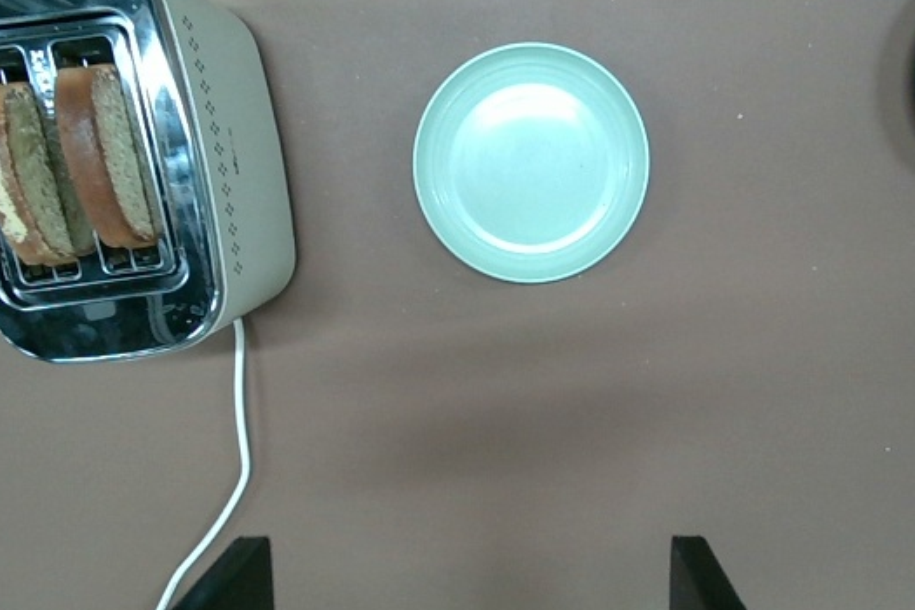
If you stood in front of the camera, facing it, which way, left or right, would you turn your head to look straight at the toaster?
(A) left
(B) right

(B)

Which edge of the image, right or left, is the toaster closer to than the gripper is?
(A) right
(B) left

(B)

